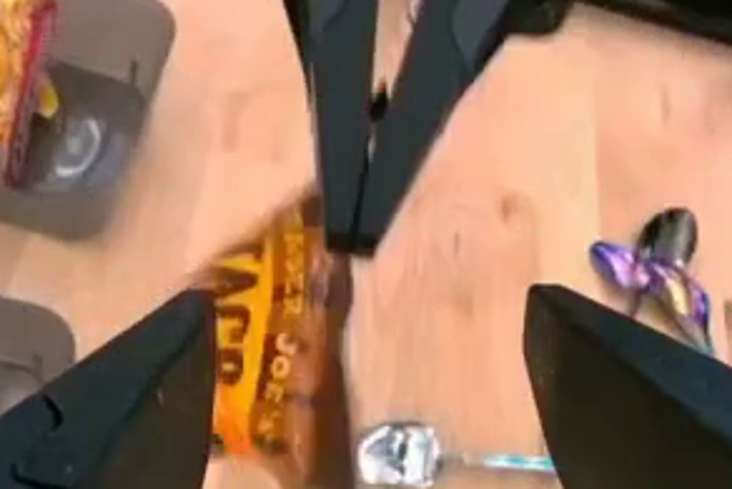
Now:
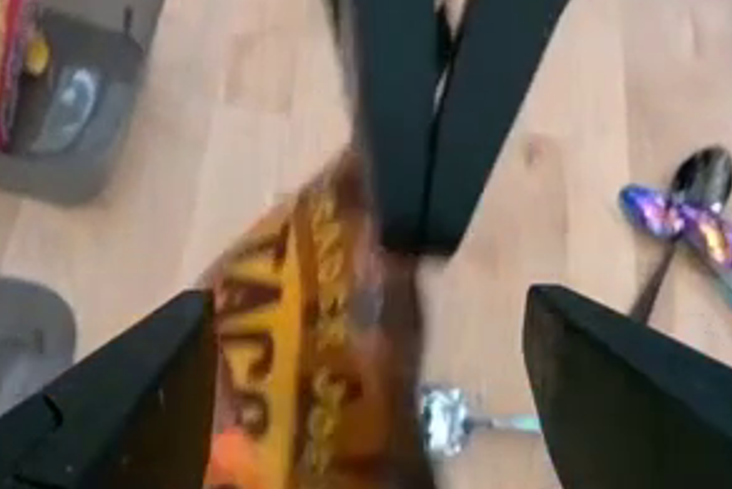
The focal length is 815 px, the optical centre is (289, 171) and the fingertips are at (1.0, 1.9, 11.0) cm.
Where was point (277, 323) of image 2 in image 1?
[254, 299]
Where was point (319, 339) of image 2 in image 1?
[282, 311]
